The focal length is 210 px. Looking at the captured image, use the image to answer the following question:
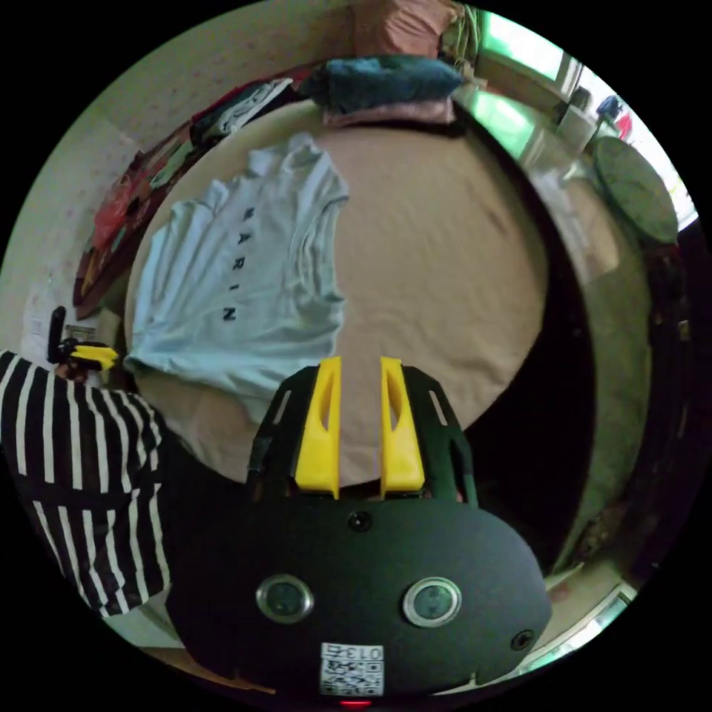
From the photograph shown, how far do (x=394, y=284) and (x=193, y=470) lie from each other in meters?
0.45

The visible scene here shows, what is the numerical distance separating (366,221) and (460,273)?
150mm

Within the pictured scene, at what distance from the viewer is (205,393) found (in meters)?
0.28

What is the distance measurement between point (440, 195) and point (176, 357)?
50.1cm

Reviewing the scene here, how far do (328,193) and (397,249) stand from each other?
154 millimetres

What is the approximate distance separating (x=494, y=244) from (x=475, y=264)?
5.5cm

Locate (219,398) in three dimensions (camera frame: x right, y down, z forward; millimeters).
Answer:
(-212, 55, 273)

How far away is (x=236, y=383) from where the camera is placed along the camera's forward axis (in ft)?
0.81

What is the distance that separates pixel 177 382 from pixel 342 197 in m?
0.42

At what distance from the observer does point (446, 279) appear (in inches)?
9.41

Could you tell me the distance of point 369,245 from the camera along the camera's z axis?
0.828ft

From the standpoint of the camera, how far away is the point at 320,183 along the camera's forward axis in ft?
0.86

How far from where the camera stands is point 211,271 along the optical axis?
28.2 cm

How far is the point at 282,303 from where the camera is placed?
26.0cm

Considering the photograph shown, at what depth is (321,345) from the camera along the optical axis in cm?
25.1

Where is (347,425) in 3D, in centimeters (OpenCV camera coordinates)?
(-1.3, 7.6, 24.6)

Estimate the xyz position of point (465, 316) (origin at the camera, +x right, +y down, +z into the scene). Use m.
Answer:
(0.134, -0.058, 0.235)

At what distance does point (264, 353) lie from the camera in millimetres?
261
